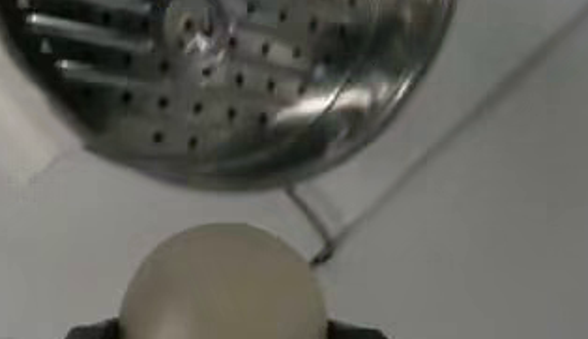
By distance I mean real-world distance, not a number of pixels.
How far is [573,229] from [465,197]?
162 mm

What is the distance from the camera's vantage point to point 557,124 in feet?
2.414

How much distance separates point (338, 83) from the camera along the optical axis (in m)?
0.432

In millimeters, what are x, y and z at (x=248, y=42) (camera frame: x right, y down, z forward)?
(-31, -83, 405)

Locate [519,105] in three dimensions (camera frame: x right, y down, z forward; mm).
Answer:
(256, -73, 762)

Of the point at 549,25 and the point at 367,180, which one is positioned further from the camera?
the point at 549,25

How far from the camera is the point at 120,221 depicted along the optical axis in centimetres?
54.0

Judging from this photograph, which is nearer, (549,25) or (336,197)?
(336,197)

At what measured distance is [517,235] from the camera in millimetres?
729

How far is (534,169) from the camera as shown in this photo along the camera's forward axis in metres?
0.718

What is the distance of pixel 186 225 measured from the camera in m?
0.573

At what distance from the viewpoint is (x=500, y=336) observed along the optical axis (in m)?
0.749

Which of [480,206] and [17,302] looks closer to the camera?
[17,302]

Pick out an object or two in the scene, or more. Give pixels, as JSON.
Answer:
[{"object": "baozi", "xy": [223, 311]}]

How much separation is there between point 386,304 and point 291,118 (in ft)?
1.013

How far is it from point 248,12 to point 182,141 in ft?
0.309

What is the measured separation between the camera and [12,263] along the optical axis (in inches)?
19.56

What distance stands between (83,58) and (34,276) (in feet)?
0.789
